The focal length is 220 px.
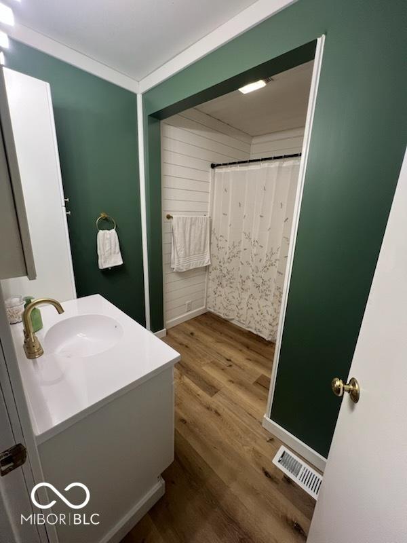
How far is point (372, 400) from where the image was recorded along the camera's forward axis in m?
0.53

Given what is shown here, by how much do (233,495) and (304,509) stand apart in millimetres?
354

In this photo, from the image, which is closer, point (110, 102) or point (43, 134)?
point (43, 134)

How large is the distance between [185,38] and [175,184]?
3.65ft

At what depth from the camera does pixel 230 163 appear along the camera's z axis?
2.42 meters

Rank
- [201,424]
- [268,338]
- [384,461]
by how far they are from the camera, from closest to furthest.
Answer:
[384,461]
[201,424]
[268,338]

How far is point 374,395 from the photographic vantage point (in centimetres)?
52

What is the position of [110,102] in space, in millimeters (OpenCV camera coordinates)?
(-731, -1331, 1711)

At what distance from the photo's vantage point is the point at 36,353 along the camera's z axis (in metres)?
0.88

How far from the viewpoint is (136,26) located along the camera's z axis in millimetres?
1254

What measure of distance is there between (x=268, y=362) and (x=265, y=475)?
0.99 meters

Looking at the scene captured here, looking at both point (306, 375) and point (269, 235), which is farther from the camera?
point (269, 235)

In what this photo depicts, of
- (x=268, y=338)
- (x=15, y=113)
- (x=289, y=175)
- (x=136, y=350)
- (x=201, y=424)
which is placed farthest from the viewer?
(x=268, y=338)

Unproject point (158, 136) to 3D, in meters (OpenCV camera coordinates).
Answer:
(-0.41, -1.23, 1.97)

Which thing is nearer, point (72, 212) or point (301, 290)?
point (301, 290)

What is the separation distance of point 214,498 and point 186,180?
2.54 m

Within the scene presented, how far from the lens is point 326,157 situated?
984mm

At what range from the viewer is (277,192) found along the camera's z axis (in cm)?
213

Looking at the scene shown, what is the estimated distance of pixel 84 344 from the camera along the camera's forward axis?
1189 millimetres

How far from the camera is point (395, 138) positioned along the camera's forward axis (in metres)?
0.81

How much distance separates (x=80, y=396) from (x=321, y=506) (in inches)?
35.8

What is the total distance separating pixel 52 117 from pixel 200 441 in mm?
2174

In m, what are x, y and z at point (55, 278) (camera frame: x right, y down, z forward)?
(-0.97, 0.05, 1.43)
